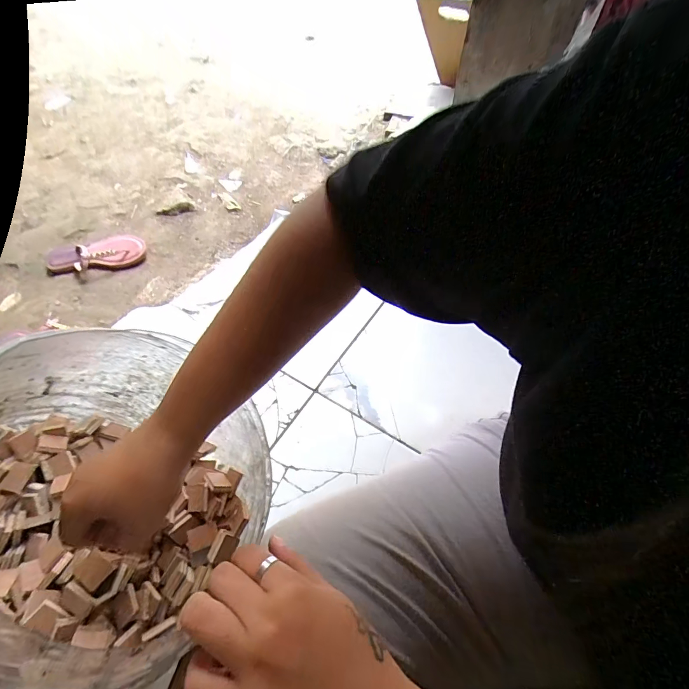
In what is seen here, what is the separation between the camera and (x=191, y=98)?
4.122ft

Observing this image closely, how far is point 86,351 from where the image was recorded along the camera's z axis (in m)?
0.32

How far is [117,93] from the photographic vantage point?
1.28 m

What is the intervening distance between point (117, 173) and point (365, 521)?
1181 mm

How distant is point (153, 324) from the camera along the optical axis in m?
0.66

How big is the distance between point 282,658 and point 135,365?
27.8 cm

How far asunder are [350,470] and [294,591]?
0.31 m

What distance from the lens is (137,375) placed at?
14.34 inches

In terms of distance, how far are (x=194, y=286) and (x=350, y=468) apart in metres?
0.48

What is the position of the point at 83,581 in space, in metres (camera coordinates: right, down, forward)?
(-0.207, 0.188, 0.287)

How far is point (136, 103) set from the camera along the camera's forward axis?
1241 mm

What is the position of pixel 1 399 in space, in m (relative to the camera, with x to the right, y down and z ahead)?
(-0.291, 0.047, 0.307)

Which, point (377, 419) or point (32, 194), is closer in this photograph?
point (377, 419)

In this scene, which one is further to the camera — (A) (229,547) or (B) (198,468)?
(B) (198,468)

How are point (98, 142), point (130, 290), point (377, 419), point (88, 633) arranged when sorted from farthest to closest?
point (98, 142)
point (130, 290)
point (377, 419)
point (88, 633)

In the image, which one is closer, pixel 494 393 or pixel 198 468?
pixel 198 468

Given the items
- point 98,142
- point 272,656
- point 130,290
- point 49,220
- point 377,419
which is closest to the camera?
point 272,656

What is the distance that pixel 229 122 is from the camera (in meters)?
1.17

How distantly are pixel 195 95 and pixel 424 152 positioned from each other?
1.41 m

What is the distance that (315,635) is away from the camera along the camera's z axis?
0.19 m

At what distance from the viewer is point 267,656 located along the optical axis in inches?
7.13

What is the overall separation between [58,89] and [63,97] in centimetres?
7.3

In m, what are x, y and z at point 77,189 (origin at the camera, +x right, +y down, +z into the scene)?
(-0.738, -0.428, 1.002)
